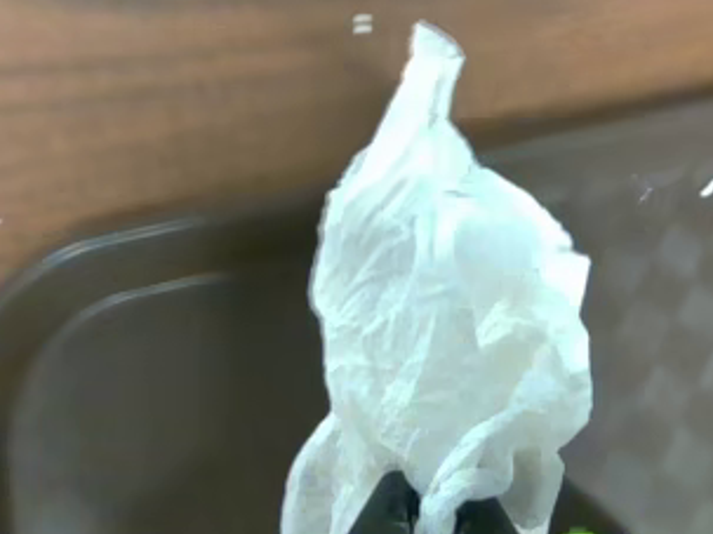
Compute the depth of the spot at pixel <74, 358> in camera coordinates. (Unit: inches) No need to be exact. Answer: The depth is 8 inches.
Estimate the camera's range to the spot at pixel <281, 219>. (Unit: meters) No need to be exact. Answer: 0.21 meters from the camera.
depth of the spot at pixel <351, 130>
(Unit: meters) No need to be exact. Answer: It's 0.22 meters away.
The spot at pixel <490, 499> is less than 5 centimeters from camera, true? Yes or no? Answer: no
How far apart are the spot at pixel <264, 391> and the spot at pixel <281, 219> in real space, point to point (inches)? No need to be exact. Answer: Just about 2 inches.
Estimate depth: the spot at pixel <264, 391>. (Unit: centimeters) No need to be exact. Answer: The camera is 20 centimeters from the spot at pixel <264, 391>.
